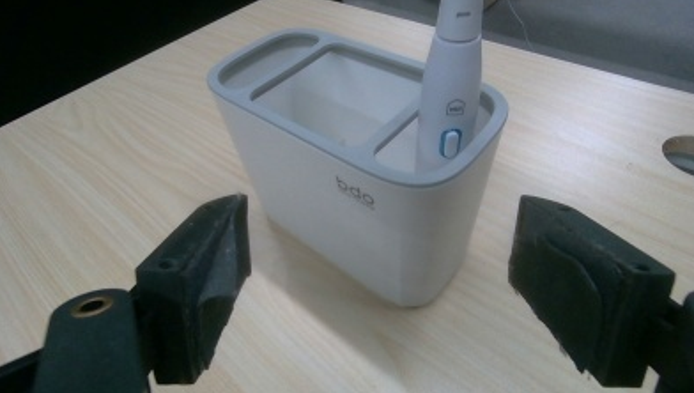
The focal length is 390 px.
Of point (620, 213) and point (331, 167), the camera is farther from point (620, 213).
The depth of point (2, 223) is 0.30 m.
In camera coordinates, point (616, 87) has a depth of 0.36 m.
